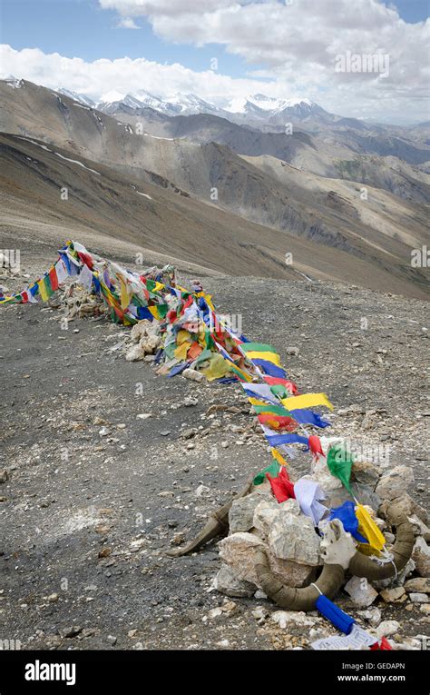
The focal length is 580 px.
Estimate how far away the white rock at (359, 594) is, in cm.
462.9
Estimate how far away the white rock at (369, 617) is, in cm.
448.2
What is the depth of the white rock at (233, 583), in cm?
485.5
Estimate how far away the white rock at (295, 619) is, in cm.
442.6
